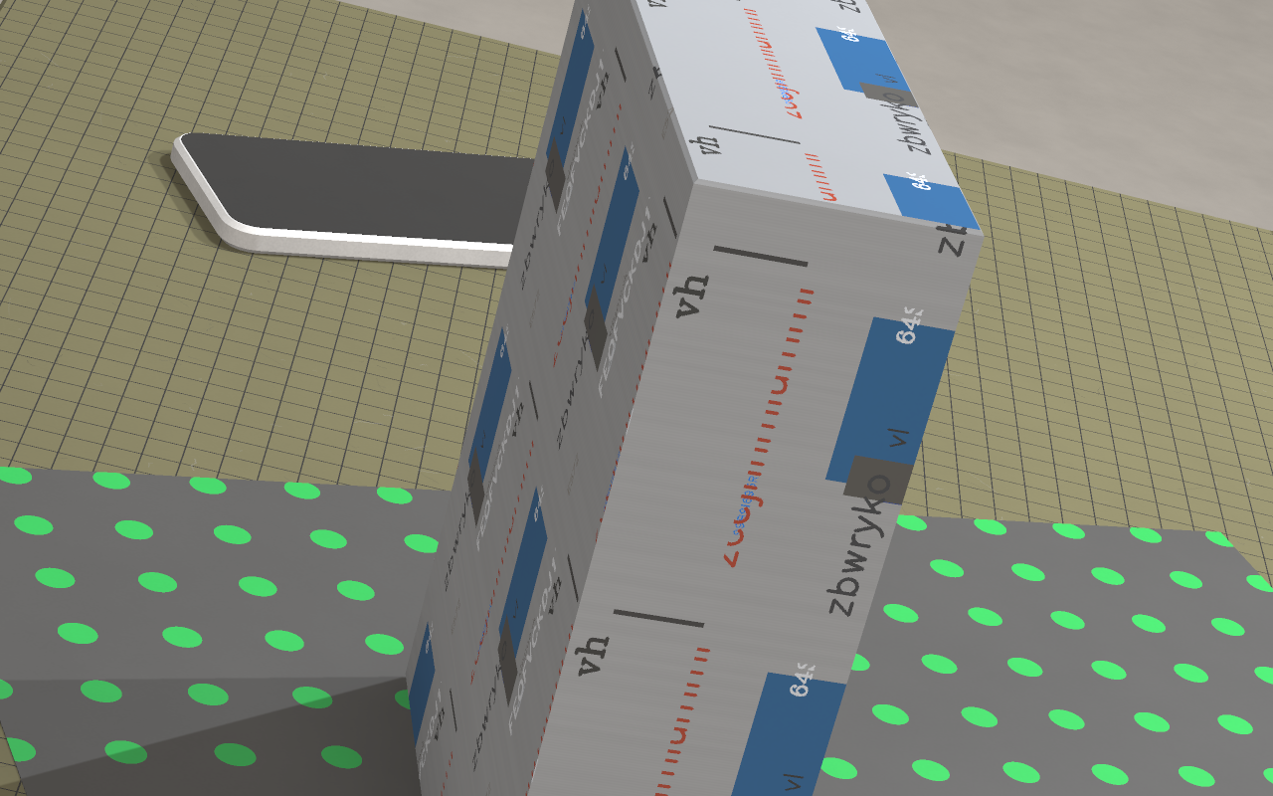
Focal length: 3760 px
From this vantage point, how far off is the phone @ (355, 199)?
113.4 cm
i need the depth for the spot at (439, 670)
85.4 cm
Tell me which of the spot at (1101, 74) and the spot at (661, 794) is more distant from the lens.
the spot at (1101, 74)
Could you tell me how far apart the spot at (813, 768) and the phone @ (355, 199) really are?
43.1 cm
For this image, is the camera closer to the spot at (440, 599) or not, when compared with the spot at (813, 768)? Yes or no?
no
